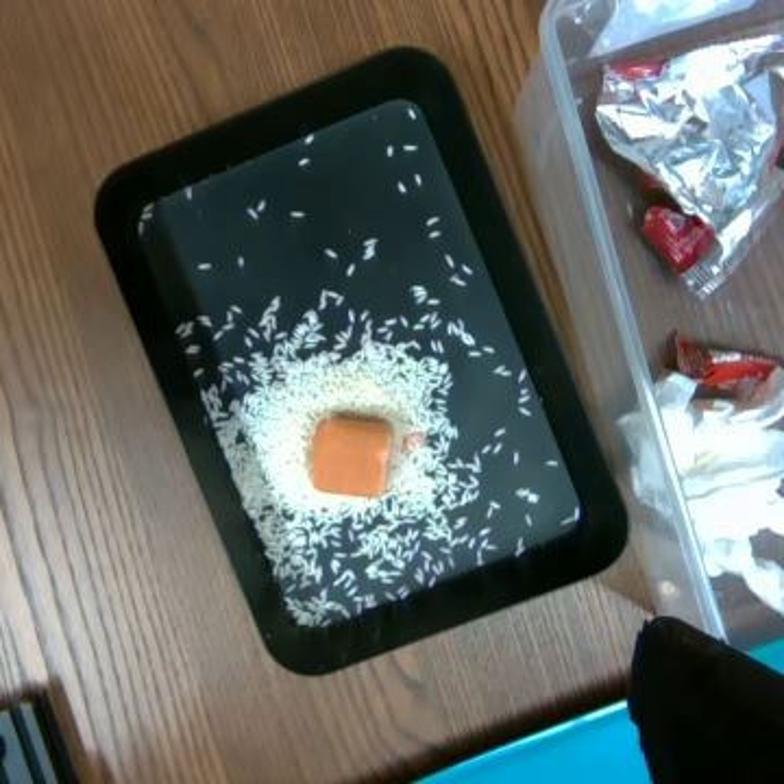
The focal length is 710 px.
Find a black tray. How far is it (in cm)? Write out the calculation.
Position in the image: (221, 164)
Edges: (256, 109), (463, 622)
Size in pixels = √((463 - 256)² + (622 - 109)²) = 553 px
True size ≈ 29.1 cm
Distance = focal length · true size / size in pixels = 710 · 29.1 / 553 = 37.4 cm
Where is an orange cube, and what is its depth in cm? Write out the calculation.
Position in the image: (351, 445)
Edges: (311, 451), (389, 460)
Size in pixels = √((389 - 311)² + (460 - 451)²) = 79 px
True size ≈ 3.9 cm
Distance = focal length · true size / size in pixels = 710 · 3.9 / 79 = 35.1 cm
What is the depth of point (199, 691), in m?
0.394
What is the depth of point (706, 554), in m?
0.327
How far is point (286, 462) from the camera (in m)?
0.382
